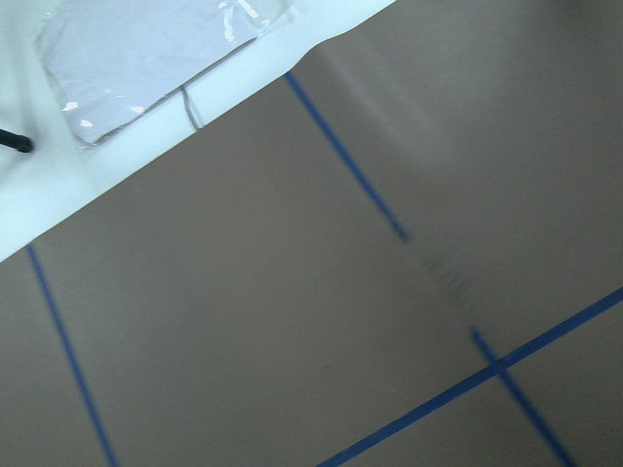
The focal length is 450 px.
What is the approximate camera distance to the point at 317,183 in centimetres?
50.9

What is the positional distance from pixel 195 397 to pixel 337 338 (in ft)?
0.549

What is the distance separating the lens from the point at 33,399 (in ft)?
1.743

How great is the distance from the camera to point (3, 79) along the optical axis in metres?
0.810

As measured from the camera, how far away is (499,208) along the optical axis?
0.455 meters

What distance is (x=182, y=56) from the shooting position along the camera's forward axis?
72.5 centimetres

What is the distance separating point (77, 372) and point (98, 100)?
1.465 ft

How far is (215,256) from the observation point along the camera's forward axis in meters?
0.518

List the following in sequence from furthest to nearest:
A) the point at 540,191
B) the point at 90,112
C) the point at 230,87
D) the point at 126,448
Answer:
the point at 90,112
the point at 230,87
the point at 126,448
the point at 540,191

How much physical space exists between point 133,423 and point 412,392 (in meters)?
0.303

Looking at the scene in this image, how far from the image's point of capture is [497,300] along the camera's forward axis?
0.436 metres

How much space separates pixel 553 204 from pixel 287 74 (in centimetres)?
33.2

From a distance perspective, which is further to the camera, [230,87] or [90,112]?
[90,112]

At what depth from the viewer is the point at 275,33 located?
2.298 ft

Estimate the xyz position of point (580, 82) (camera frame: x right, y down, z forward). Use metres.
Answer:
(0.277, -0.159, 0.466)

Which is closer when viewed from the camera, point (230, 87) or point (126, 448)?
point (126, 448)

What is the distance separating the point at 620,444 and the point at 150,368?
46.3cm

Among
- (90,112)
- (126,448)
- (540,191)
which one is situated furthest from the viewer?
(90,112)

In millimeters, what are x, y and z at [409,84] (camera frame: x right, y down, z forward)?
(110, -172, 512)

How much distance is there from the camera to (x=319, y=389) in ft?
1.499

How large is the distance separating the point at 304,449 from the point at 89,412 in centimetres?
25.3

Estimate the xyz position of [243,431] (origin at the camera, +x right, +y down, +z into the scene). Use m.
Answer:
(-0.070, 0.201, 0.466)

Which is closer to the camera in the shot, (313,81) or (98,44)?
(313,81)
